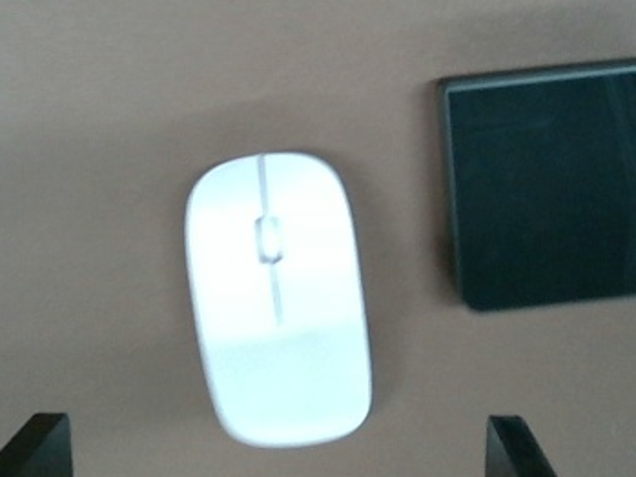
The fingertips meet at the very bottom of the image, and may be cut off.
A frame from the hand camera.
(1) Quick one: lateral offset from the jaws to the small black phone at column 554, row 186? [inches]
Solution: 3.5 in right.
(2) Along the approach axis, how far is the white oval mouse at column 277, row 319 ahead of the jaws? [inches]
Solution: 3.1 in.
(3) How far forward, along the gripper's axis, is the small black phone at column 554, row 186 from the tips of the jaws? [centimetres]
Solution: 8.2 cm.
